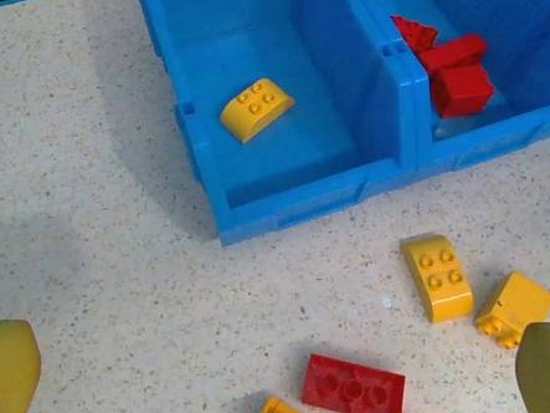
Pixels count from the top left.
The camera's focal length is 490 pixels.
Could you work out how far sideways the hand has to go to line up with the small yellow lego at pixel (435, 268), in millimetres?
About 118 millimetres right.
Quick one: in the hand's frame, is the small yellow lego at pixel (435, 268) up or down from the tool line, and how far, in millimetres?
It's 153 millimetres down in the gripper's frame.
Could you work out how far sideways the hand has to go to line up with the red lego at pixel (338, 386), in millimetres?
About 42 millimetres right.
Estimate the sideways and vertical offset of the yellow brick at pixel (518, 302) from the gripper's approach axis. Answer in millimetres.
Move 167 millimetres right and 158 millimetres down.
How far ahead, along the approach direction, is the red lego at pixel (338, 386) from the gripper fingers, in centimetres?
Roughly 15.0 centimetres.
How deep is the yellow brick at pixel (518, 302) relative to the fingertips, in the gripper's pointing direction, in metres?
0.188 metres or so.
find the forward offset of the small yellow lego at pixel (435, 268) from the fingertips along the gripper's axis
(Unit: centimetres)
About 21.9 centimetres along the axis.
